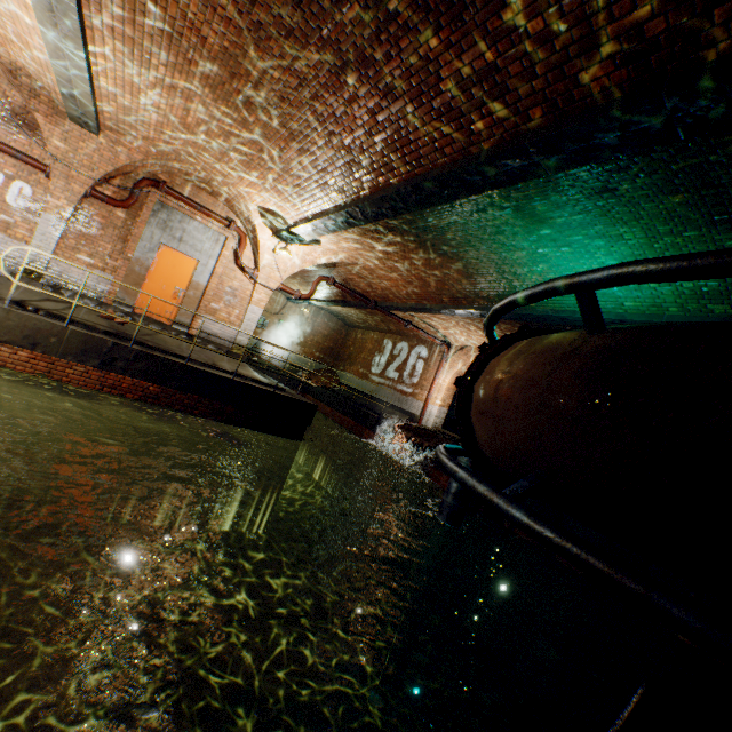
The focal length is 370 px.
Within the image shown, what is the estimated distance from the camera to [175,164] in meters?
9.42

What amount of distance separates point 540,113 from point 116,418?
996cm

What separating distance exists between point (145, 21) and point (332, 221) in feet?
13.7

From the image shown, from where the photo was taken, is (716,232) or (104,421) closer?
(716,232)

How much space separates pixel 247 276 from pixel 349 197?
5981 millimetres

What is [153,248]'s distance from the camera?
33.9ft

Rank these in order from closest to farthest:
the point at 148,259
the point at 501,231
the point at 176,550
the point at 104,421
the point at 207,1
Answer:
the point at 207,1 → the point at 501,231 → the point at 104,421 → the point at 176,550 → the point at 148,259

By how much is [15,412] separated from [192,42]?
7846 millimetres

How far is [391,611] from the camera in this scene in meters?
11.0

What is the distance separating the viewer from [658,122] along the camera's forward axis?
3.25 metres

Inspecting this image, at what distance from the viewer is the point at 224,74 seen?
5.52 m

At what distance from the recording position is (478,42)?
3545mm

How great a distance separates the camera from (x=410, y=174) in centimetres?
566

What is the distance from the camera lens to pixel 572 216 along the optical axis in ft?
18.5

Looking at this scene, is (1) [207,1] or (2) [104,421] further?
(2) [104,421]

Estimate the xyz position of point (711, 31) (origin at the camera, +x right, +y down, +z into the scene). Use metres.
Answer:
(2.51, -2.43, 2.66)

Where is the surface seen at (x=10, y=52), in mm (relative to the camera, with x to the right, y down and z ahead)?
(-6815, -6025, 7023)

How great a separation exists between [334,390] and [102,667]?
16333 millimetres

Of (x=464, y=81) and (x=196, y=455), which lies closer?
(x=464, y=81)

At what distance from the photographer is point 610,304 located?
7453 mm

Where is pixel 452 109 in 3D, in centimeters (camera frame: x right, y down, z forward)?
(102, -303, 431)

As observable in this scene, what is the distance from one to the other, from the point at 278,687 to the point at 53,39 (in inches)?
478

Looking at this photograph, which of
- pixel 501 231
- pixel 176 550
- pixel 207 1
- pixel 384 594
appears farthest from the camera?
pixel 384 594
